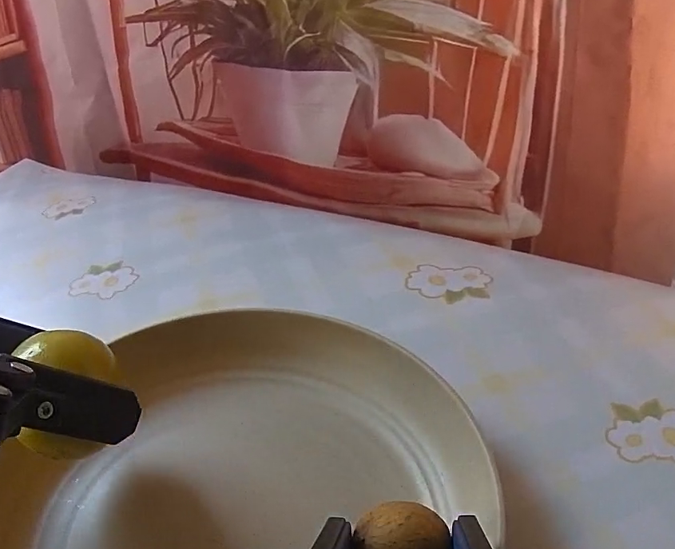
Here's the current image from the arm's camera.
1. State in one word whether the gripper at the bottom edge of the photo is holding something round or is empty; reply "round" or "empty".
round
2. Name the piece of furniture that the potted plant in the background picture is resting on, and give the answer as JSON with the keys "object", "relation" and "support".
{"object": "potted plant", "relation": "on", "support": "chair"}
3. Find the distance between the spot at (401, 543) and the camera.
0.122 m
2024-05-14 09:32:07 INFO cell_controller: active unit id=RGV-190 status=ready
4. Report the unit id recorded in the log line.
RGV-190
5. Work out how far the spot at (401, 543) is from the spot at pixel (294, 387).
0.121 m
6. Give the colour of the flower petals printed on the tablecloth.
White
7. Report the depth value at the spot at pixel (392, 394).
0.218 m
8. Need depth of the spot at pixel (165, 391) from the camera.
0.244 m
